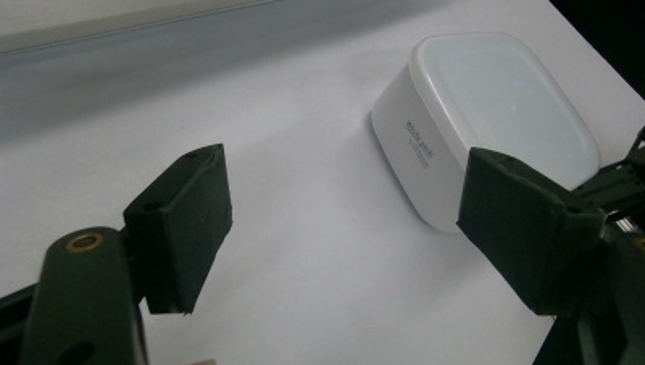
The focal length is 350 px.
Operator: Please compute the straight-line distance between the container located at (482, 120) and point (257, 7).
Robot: about 171 mm
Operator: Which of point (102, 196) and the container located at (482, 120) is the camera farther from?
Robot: the container located at (482, 120)
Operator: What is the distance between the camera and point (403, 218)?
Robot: about 221 mm
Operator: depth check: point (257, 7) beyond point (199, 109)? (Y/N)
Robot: Y
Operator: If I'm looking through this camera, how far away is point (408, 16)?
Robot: about 324 mm
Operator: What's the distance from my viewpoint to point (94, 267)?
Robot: about 62 mm
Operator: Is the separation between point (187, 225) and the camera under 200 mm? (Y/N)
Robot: Y
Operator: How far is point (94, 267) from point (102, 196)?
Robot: about 110 mm
